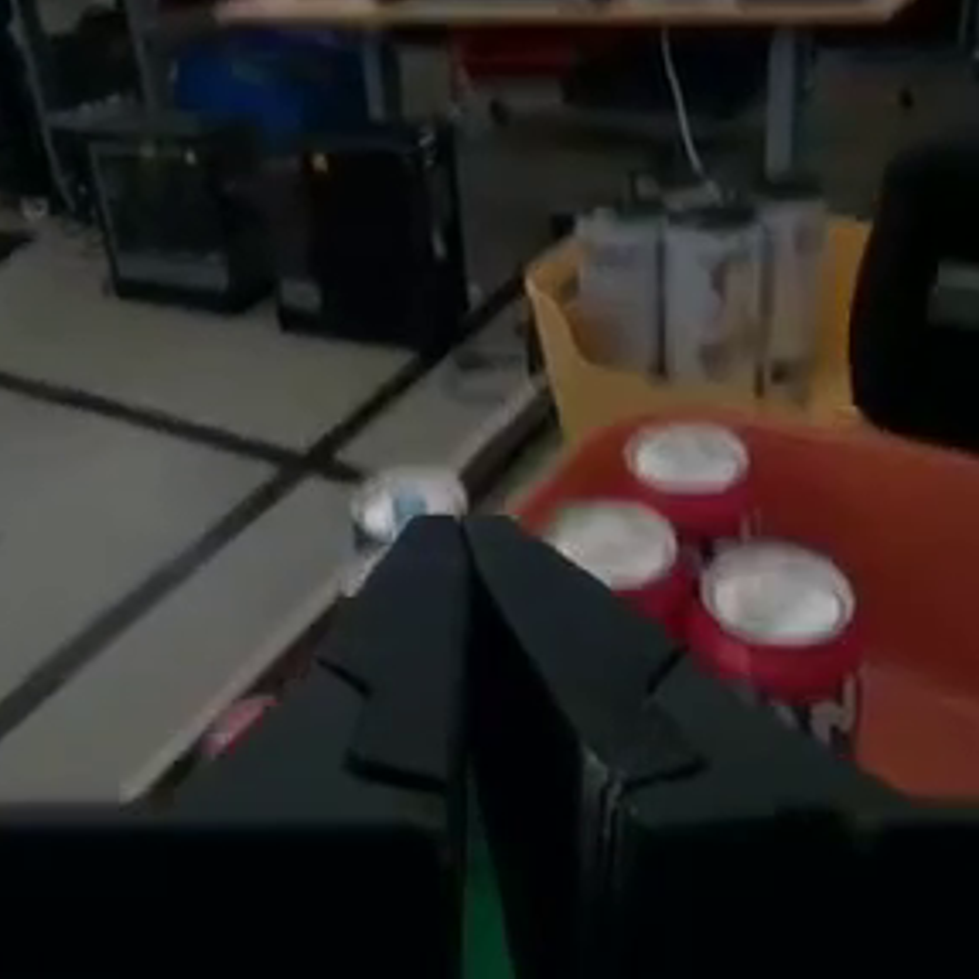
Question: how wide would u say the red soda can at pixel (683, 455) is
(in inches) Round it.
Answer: 2 inches

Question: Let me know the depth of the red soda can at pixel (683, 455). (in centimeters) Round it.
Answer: 51 centimeters

